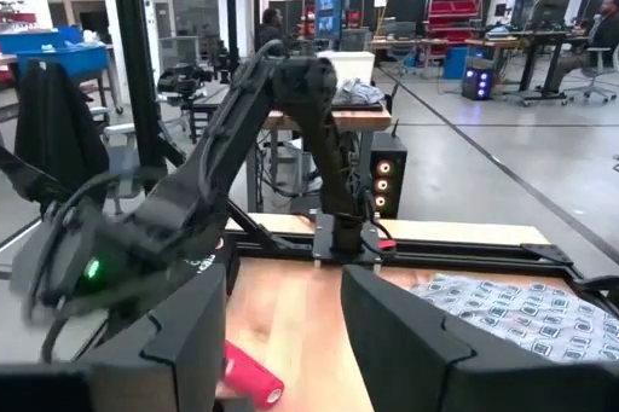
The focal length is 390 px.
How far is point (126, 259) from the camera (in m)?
0.302
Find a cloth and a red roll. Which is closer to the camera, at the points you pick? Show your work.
Cloth: pixel (534, 315), depth ≈ 51.6 cm
Red roll: pixel (249, 378), depth ≈ 46.1 cm
Compare the depths: 46.1 < 51.6
Closer to the camera: red roll
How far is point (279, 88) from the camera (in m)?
0.430
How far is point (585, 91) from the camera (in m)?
5.166
